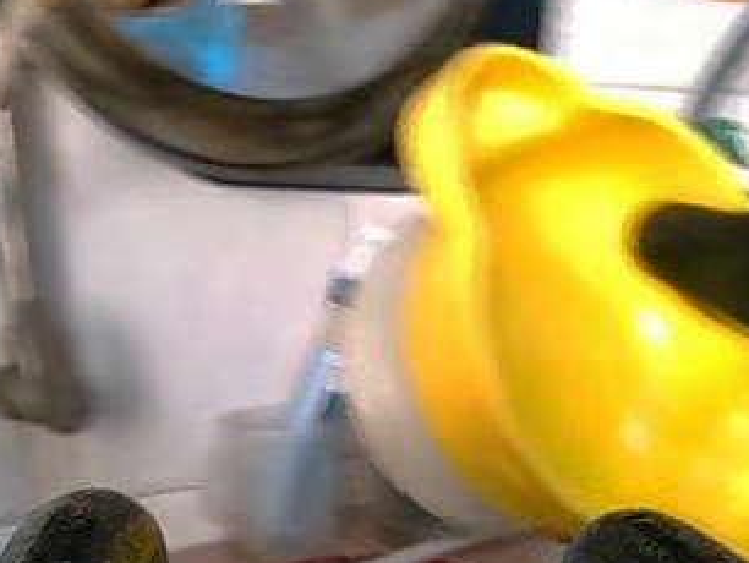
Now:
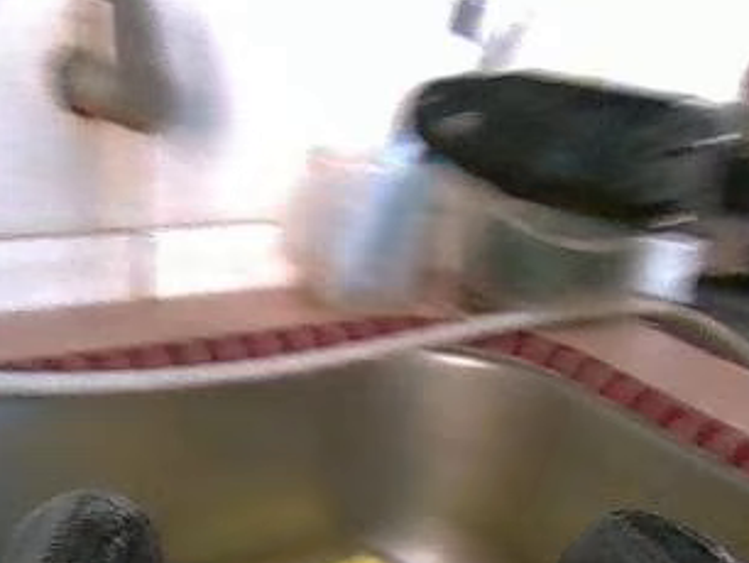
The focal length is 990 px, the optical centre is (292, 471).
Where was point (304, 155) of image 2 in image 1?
[218, 421]
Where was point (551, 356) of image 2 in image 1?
out of view
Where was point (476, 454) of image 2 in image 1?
out of view
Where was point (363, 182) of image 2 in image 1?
[274, 438]
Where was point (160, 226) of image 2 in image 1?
hidden
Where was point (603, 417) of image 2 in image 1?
out of view
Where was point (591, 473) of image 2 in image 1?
out of view
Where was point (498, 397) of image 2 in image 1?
out of view
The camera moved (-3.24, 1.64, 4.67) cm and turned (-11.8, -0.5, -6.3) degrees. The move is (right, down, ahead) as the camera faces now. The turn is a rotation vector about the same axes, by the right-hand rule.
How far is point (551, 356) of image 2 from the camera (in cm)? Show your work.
Match in image 1: out of view, so can't triangulate
Depth by eye ≈ 49.3 cm
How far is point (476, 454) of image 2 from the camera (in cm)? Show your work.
Match in image 1: out of view, so can't triangulate
Depth by eye ≈ 51.6 cm
